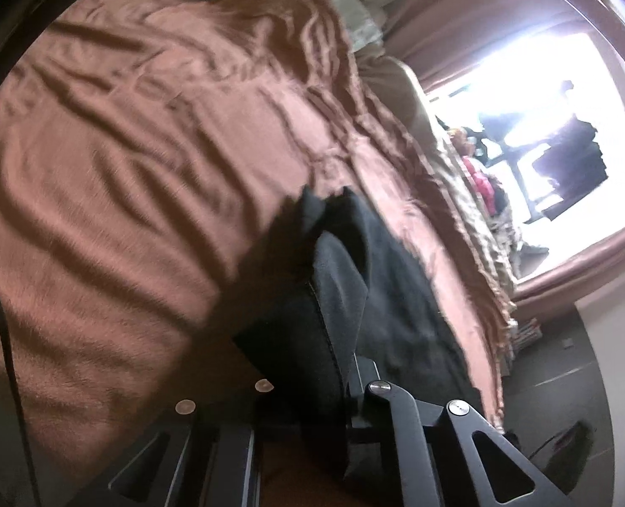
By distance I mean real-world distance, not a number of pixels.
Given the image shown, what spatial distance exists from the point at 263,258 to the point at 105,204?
0.130 metres

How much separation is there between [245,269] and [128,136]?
0.149 meters

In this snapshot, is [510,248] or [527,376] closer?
[527,376]

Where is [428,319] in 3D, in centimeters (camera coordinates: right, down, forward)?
(16.8, 9.4, 34.0)

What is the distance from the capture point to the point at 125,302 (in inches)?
4.48

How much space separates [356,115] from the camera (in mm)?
624

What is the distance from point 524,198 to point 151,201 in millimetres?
2809

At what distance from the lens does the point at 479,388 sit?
53.8cm

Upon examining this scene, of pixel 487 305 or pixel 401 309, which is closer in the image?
pixel 401 309

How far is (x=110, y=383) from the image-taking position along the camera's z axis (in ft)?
0.291

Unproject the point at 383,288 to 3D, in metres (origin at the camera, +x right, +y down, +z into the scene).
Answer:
(0.081, 0.039, 0.284)

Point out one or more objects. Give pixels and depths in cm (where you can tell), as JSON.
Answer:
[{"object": "black cable", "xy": [3, 335]}, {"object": "brown bedspread", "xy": [150, 145], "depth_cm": 16.7}, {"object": "bright window", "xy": [550, 124]}, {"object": "black garment", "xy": [386, 280], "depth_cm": 29.5}]

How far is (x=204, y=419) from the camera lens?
0.062m

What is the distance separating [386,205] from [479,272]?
1.871 ft

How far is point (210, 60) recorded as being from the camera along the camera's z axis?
284 mm

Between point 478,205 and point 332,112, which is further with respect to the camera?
point 478,205

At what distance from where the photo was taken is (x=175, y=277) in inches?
5.71

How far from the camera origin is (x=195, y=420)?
5.9cm
